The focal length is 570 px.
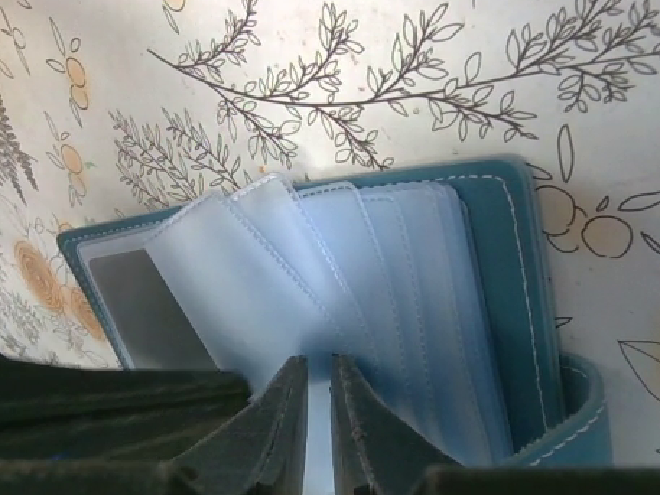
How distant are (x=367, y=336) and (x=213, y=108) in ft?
0.231

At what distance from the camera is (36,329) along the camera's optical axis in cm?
31.3

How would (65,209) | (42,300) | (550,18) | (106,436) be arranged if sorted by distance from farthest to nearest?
(42,300)
(65,209)
(106,436)
(550,18)

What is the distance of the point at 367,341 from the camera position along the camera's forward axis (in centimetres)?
13.7

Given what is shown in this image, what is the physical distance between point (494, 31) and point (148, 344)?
14.2 centimetres

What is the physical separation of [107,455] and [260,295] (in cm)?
5.3

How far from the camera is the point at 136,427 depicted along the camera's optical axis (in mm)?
124

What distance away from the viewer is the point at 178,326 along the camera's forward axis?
0.576 ft

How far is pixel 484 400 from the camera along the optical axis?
0.124 m

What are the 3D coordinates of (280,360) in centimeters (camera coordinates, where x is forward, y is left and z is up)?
(15.2, 1.3, -3.1)

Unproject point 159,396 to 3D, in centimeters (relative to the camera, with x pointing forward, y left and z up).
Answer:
(13.0, 4.0, -3.5)

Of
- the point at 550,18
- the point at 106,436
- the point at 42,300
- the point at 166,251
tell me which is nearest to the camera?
the point at 550,18

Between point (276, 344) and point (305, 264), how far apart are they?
26 mm

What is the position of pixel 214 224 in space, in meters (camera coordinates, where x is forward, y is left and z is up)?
(0.145, 0.030, 0.006)

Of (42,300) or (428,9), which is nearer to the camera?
(428,9)

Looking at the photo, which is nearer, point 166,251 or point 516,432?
point 516,432

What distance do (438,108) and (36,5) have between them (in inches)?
5.48

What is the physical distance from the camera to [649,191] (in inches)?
3.63

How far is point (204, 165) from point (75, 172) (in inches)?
2.97

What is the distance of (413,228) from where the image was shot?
11.9cm

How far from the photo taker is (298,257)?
13.9 cm

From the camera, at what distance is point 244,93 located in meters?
0.139

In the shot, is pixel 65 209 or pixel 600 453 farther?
pixel 65 209
